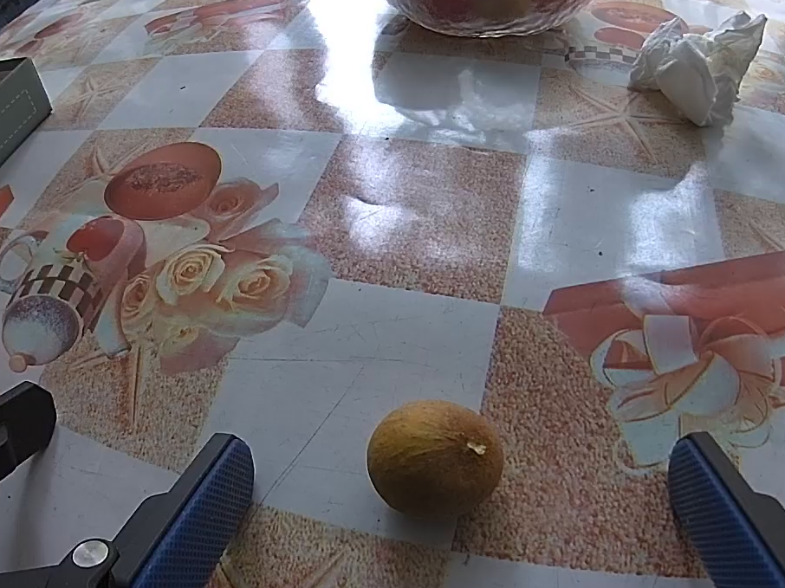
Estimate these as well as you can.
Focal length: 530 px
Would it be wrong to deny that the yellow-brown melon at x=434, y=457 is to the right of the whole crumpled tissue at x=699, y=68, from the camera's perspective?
No
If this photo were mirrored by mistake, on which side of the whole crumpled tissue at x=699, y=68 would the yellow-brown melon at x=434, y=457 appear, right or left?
Right
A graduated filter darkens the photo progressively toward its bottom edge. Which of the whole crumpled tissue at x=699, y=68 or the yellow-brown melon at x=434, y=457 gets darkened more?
The yellow-brown melon
